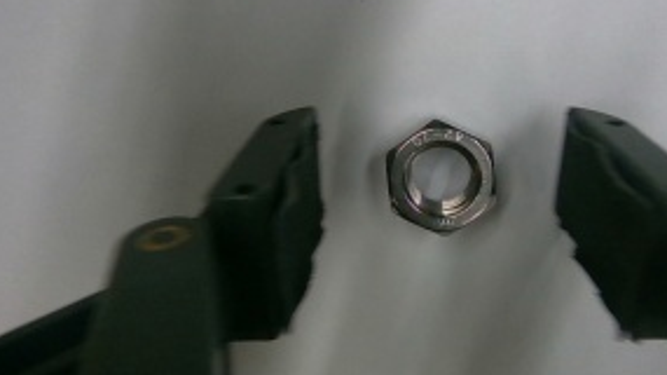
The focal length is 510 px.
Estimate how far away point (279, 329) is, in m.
0.076
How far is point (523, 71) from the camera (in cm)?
10.5
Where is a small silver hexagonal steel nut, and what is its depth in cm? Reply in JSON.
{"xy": [443, 214], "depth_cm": 10.4}
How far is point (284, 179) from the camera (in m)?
0.078
